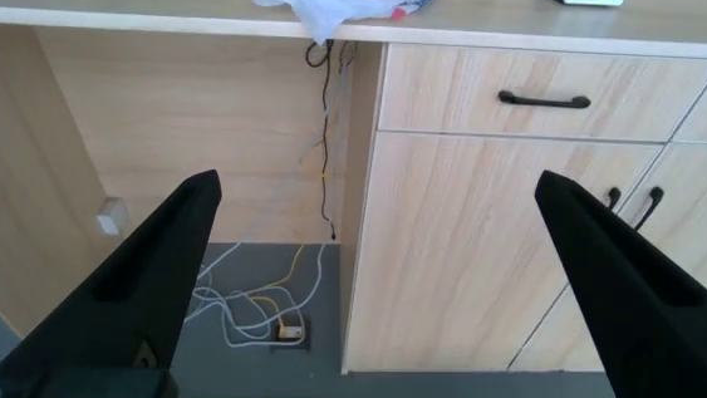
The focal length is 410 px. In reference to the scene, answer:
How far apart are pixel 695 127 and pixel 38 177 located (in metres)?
1.277

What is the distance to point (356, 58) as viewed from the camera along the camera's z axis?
31.07 inches

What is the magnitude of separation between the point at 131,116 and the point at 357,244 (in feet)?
2.312

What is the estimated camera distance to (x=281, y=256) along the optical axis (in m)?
1.340

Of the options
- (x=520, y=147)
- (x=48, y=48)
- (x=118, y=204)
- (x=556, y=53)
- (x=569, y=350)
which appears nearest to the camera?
(x=556, y=53)

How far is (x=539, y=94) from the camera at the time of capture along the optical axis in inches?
22.01

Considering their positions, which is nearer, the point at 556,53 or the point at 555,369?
the point at 556,53

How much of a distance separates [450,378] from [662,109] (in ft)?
2.733

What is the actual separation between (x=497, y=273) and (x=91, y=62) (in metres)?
1.020

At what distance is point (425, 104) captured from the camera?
1.842 feet

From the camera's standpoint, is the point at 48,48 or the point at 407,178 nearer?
the point at 407,178

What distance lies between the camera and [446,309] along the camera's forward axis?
909 mm

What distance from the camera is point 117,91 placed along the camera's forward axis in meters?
0.998

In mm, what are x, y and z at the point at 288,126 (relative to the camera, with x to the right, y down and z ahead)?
(-171, -191, 1085)

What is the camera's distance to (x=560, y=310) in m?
0.943

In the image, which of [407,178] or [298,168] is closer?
[407,178]

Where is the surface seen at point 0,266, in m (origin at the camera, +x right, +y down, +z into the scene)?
(-0.736, 0.141, 0.850)

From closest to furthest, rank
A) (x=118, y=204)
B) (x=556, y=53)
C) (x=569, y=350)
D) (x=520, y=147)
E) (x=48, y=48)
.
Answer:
(x=556, y=53), (x=520, y=147), (x=48, y=48), (x=569, y=350), (x=118, y=204)

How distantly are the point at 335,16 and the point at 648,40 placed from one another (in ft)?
1.314

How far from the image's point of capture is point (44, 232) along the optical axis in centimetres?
96.5

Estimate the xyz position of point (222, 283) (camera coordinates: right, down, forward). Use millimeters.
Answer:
(-400, 259, 1263)

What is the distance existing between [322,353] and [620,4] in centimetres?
102.1

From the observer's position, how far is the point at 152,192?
121.9 centimetres
